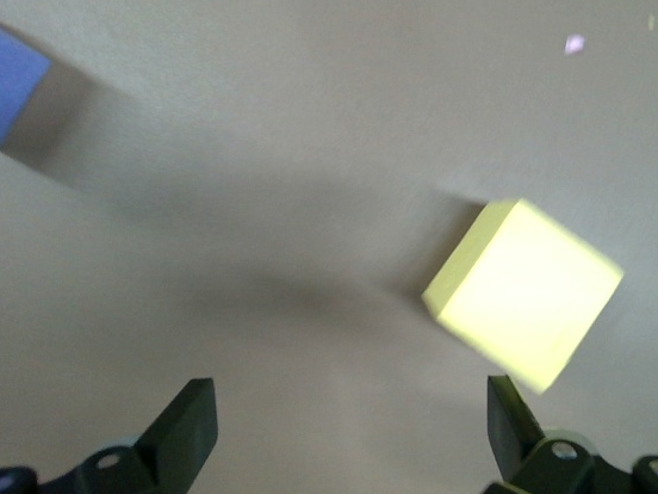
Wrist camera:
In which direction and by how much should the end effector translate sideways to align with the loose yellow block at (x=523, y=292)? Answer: right 7.3 centimetres
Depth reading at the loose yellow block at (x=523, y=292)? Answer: around 20.2 centimetres
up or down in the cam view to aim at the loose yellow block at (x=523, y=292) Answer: up
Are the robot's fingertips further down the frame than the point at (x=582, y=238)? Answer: yes
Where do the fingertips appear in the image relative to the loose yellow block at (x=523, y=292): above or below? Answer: below
